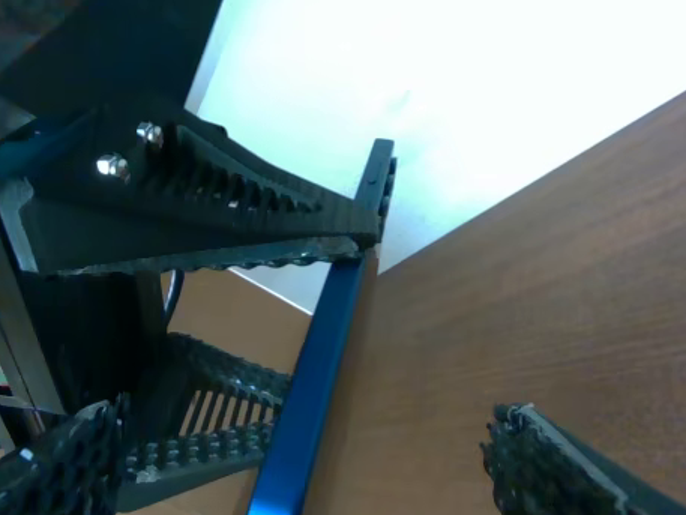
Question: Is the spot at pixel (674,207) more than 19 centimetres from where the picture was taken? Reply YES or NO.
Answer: YES.

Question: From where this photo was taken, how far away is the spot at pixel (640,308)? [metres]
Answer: 0.356 metres.

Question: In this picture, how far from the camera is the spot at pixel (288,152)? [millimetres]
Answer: 634 millimetres.

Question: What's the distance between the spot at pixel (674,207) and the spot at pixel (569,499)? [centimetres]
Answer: 38.4 centimetres.

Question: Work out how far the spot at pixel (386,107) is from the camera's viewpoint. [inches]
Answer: 21.0 inches.

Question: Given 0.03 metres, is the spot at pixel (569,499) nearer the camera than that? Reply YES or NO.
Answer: NO.

